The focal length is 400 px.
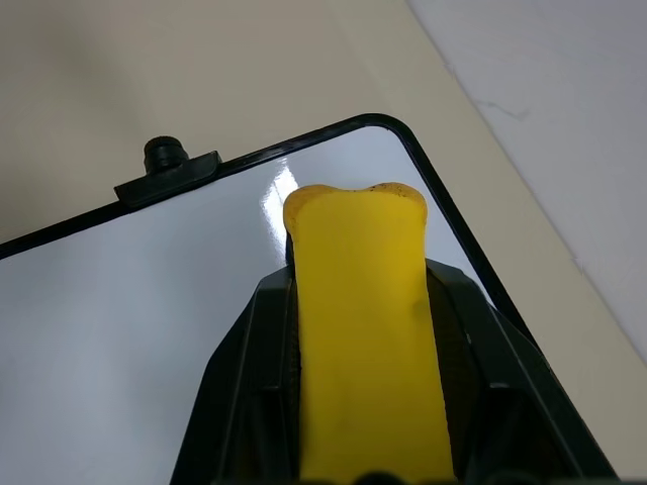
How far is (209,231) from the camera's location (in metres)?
0.117

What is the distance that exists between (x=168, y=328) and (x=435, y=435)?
0.072 meters

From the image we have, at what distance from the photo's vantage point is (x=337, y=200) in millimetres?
93

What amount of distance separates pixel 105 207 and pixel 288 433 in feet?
0.304

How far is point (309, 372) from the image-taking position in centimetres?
7.7

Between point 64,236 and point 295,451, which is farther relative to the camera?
point 64,236

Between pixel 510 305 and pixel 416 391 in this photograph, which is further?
pixel 510 305

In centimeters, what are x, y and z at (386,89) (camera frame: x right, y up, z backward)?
(3.1, 6.9, -17.9)

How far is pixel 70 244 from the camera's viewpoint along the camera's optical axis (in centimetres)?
11.6

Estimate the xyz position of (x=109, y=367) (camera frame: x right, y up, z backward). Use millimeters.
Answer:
(-56, -33, -105)

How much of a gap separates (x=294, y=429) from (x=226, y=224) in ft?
0.219

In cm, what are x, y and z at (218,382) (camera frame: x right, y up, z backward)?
(-1.6, -2.2, -6.4)

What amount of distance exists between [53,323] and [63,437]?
0.030 metres

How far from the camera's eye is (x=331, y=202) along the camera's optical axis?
0.093 m

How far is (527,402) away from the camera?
6.1cm

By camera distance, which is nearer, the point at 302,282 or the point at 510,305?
the point at 302,282

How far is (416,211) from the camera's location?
9.5 centimetres

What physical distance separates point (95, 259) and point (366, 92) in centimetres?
12.8

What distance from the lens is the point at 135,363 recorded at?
105mm

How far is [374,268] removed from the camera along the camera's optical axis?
0.285 ft

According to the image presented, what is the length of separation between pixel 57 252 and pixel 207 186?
1.87 inches
